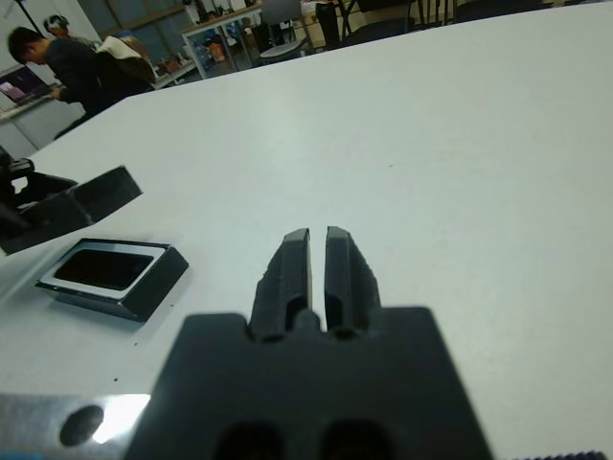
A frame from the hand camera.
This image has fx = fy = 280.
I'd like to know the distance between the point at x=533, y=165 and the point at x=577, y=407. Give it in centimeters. roughly 16 cm
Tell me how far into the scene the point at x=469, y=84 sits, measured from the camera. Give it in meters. Roughly 0.31 m.
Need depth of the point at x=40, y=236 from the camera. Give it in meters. 0.21 m, roughly.
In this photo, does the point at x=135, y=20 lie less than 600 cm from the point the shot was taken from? yes
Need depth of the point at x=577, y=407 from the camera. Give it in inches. Looks like 4 in.
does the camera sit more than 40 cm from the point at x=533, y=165 no
